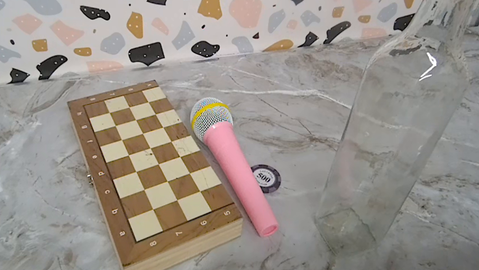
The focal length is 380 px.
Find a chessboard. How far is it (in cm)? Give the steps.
Location: (170, 211)
Edges: (96, 194), (205, 156)
Apparent span = √((205 − 96)² + (194 − 156)²) = 115 px
True span ≈ 11.9 cm
Depth = focal length × true span / apparent span = 380 × 11.9 / 115 = 39.3 cm
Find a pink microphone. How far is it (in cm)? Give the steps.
Location: (211, 117)
Edges: (202, 99), (260, 236)
Apparent span = √((260 − 202)² + (236 − 99)²) = 149 px
True span ≈ 16.3 cm
Depth = focal length × true span / apparent span = 380 × 16.3 / 149 = 41.6 cm
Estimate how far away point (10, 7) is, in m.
0.518
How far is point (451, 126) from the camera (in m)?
0.519
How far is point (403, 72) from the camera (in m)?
0.257
